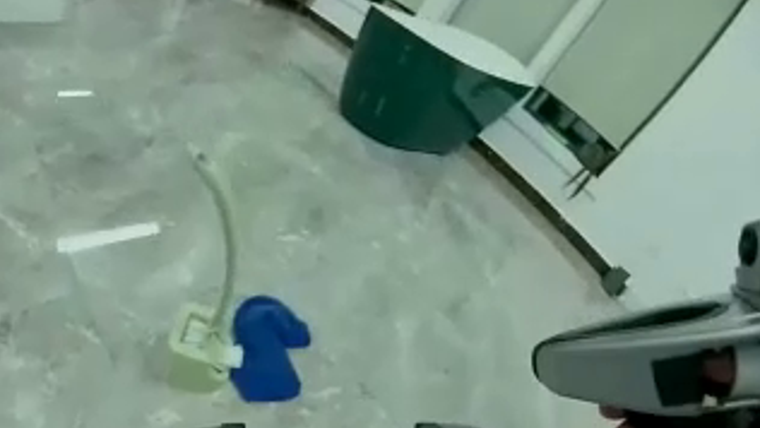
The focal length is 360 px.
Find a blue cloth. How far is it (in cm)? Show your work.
Location: (265, 325)
Endpoints: (268, 401), (273, 300)
Size in the image = √((273 − 268)² + (401 − 300)²) = 101 px
Physical size ≈ 18.3 cm
Depth = focal length × physical size ÷ size in the image = 360 × 18.3 ÷ 101 = 65.2 cm
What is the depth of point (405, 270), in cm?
107.6
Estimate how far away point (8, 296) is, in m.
0.487
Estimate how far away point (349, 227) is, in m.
1.089
